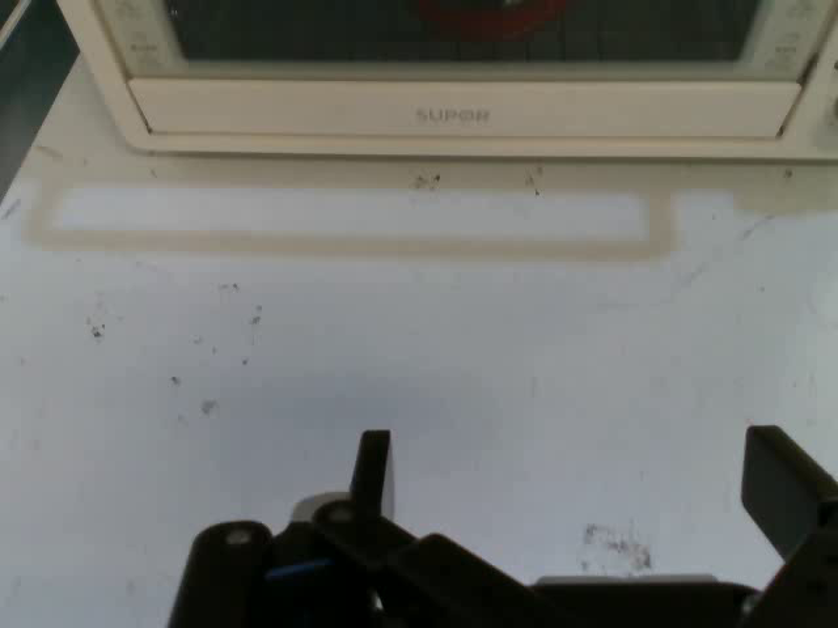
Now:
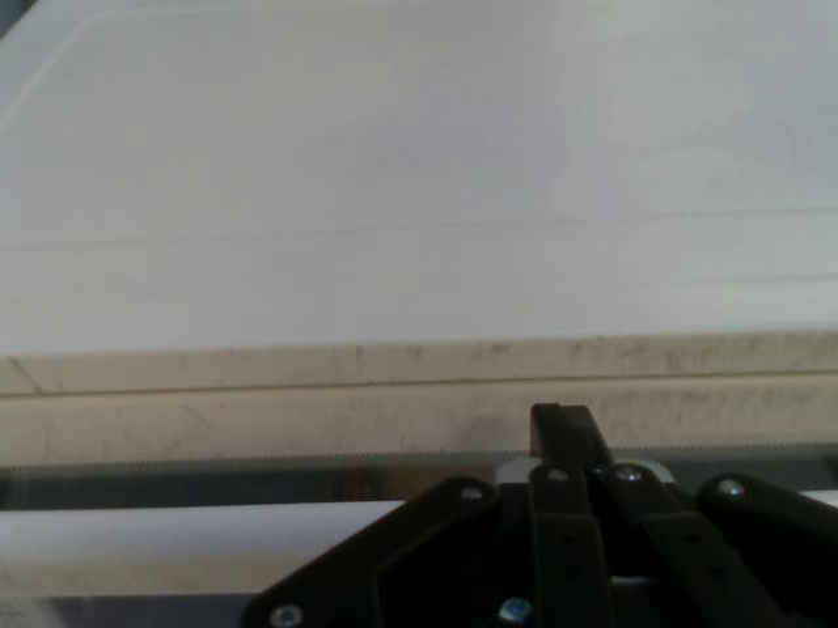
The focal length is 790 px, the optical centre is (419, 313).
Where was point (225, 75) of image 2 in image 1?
out of view
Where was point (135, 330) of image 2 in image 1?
out of view
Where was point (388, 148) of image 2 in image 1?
out of view
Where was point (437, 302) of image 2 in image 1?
out of view
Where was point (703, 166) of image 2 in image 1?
out of view
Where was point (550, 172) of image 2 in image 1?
out of view
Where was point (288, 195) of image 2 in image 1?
out of view
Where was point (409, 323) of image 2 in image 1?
out of view
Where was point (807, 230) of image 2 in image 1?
out of view
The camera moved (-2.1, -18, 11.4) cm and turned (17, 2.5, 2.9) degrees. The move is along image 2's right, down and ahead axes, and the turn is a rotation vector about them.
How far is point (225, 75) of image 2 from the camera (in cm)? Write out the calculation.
Match in image 1: out of view, so can't triangulate
Estimated depth ~ 36.6 cm
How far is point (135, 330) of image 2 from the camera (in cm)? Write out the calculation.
Match in image 1: out of view, so can't triangulate
Estimated depth ~ 23.6 cm
